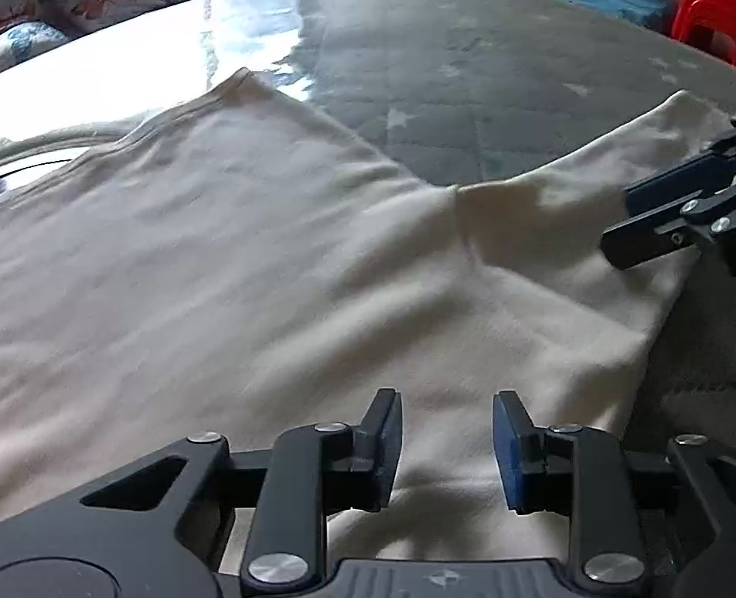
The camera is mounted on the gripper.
How far away from the viewer does the red plastic stool located at (726,18) sit? Reply in plain English.
Answer: It's roughly 1.378 m from the lens.
How far back from the lens is the spot at (216,386)? Reply in plain English.
Answer: About 0.197 m.
camera to the spot at (415,526) distance pls
Reply in plain English.
Answer: Roughly 0.154 m.
Can you tell how far the spot at (204,116) is from the camera? Reply in plain English.
Answer: Estimated at 0.346 m.
I want to know how far the spot at (49,264) is from the camera. Reply in plain English.
Answer: The spot at (49,264) sits about 0.248 m away.
What distance separates the spot at (160,467) from the camera? Reply in plain English.
Answer: It's roughly 0.089 m from the lens.
Find the depth of the spot at (335,251). Reply in plain English.
Answer: Close to 0.243 m.
